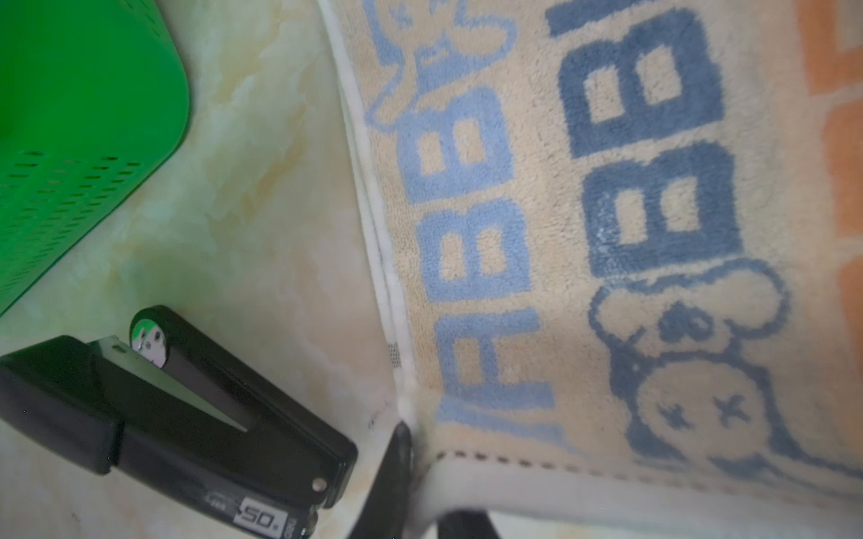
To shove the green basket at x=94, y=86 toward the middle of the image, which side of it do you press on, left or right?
left

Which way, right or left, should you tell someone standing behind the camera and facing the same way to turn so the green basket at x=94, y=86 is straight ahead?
left

